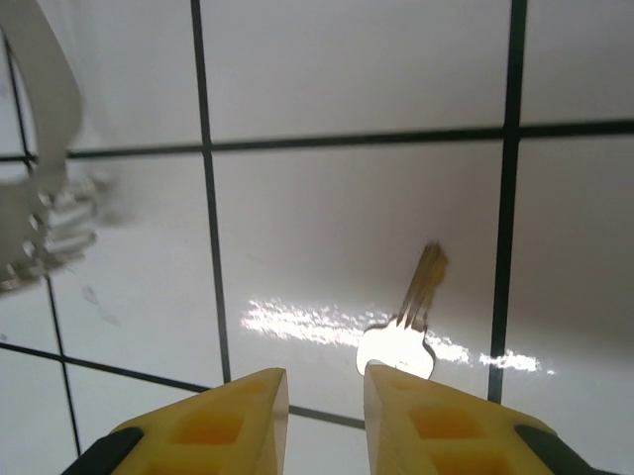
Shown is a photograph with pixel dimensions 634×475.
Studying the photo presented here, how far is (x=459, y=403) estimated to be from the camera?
7.0 centimetres

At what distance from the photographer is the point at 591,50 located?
9.6cm

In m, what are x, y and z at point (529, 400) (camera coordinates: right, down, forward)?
(0.065, 0.049, 0.118)

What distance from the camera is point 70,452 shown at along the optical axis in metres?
0.21

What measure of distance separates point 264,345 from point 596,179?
0.12m

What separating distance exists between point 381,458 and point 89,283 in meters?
0.16

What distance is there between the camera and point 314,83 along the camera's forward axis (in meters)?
0.12

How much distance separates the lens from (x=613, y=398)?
110 mm

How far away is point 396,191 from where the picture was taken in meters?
0.12

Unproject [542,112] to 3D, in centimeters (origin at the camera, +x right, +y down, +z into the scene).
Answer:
(6.0, -3.4, 10.3)

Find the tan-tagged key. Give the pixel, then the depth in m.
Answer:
[408, 321], 0.127 m

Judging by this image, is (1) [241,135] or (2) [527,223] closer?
(2) [527,223]

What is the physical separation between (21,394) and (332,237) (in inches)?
8.30

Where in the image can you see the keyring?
(40, 228)

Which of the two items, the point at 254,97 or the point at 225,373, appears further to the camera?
the point at 225,373

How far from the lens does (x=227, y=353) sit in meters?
0.16

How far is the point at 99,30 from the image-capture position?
0.488 feet

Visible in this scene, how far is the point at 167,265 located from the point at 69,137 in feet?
0.23

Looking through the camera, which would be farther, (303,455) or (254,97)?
(303,455)
